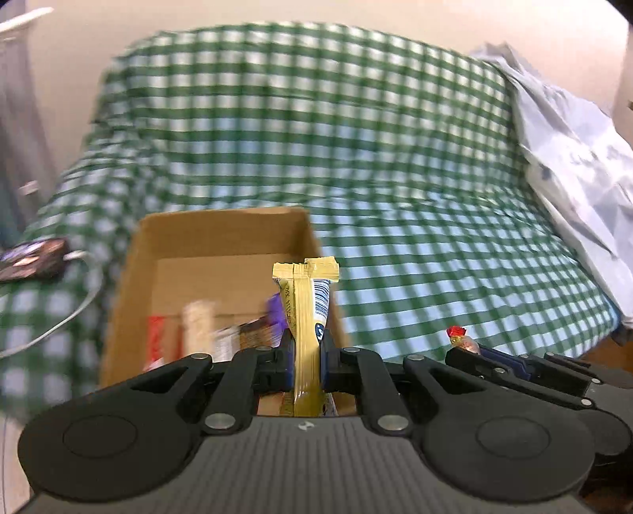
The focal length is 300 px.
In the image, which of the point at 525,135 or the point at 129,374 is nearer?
the point at 129,374

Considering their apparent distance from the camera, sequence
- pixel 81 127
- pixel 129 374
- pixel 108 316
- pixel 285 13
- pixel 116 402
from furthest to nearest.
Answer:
pixel 81 127 > pixel 285 13 > pixel 108 316 > pixel 129 374 > pixel 116 402

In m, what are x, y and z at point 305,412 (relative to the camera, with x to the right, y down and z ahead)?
(-0.001, 0.062, 0.112)

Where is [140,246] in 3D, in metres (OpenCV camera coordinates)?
(-0.258, -0.029, 0.400)

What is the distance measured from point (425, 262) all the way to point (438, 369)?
54.9cm

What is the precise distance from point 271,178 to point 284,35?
0.36 metres

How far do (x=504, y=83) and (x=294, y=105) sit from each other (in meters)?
0.71

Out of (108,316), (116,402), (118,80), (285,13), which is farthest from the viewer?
(285,13)

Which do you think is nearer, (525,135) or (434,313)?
(434,313)

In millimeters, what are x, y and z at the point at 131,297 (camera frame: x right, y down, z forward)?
(-244, 46, 351)

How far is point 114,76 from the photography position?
484 millimetres

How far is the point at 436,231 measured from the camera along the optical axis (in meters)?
0.66

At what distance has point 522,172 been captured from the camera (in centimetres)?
83.3

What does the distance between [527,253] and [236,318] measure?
0.75 metres

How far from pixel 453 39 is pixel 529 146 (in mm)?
428

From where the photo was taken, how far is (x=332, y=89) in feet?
2.05

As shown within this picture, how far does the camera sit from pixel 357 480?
0.04m

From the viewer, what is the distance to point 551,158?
69.5cm

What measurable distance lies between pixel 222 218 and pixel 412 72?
626 mm

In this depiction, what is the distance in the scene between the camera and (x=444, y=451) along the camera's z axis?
4.6 centimetres

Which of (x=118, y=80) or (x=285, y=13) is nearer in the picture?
(x=118, y=80)

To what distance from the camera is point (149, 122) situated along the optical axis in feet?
1.86

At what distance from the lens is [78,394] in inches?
10.03
